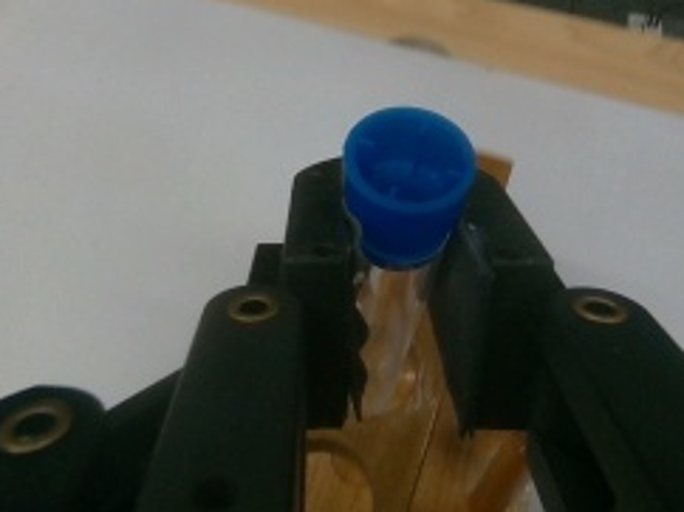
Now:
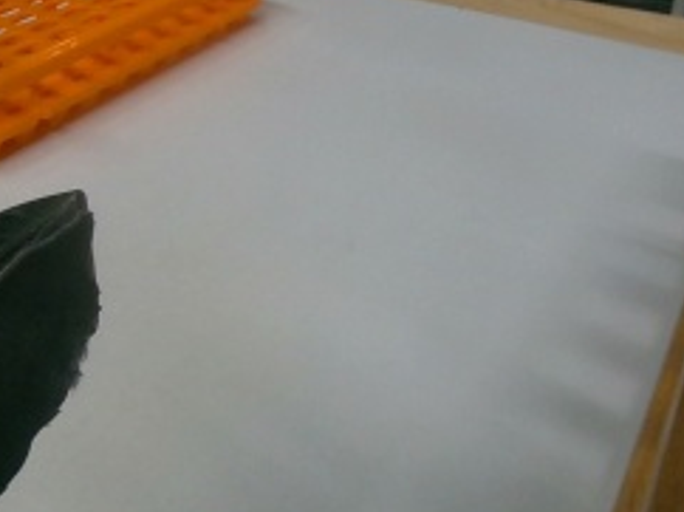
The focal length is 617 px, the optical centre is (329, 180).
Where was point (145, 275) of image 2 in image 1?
out of view
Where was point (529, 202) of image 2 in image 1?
[207, 273]
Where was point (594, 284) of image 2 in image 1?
hidden
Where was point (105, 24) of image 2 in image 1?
out of view
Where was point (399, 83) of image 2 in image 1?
[93, 108]
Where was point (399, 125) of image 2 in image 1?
[82, 173]
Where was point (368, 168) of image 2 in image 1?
[34, 241]
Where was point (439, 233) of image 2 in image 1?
[99, 330]
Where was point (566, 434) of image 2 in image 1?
out of view
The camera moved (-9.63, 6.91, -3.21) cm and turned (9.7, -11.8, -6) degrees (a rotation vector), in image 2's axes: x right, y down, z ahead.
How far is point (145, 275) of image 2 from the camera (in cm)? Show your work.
Match in image 1: out of view, so can't triangulate
Depth ~ 26.8 cm
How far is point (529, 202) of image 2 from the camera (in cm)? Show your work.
Match in image 1: (207, 273)
Lens distortion: small
With the camera's turn undone = (207, 273) rotated by (-9.7, 11.8, 6) degrees = (319, 374)
Parallax in x = 319 - 529 = -210 px
Pixels from centre = 319 - 329 = -10 px
Depth = (focal length * move right - pixels from centre * move ahead) / parallax = (617 * (-9.63) - (-10) * (-3.21)) / (-210) = (-5941.71 - 32.1) / (-210) = -5973.81 / (-210) = 28.4 cm
